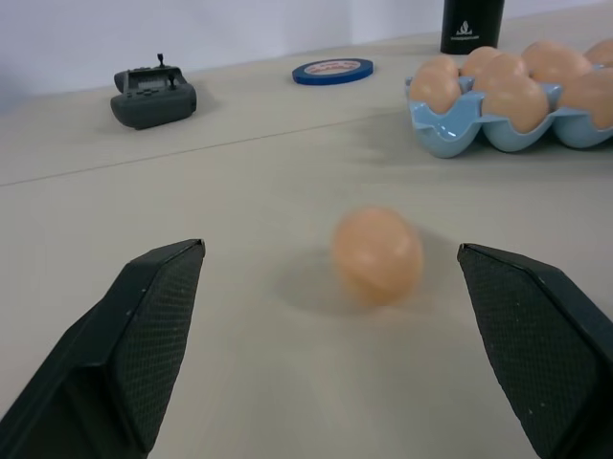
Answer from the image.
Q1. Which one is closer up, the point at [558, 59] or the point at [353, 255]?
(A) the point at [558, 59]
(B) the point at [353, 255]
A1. B

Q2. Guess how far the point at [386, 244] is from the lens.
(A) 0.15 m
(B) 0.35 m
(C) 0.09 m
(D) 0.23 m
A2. A

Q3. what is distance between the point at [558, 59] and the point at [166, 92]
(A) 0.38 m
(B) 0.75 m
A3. A

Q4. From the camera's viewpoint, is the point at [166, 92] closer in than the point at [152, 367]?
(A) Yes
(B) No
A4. B

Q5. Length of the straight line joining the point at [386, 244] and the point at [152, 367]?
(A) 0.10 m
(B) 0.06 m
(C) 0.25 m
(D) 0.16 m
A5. A

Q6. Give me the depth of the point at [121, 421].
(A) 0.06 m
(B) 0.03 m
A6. A

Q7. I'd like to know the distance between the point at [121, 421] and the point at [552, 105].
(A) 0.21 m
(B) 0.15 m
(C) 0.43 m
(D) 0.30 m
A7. D

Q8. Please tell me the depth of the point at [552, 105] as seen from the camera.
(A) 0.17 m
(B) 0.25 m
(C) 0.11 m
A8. B

